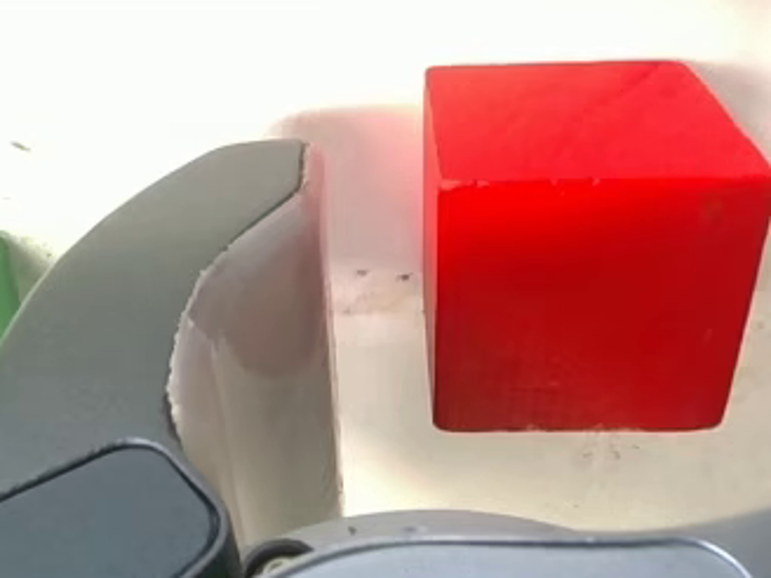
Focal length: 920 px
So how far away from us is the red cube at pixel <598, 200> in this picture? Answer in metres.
0.110 metres
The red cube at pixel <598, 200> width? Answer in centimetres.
4.1 centimetres
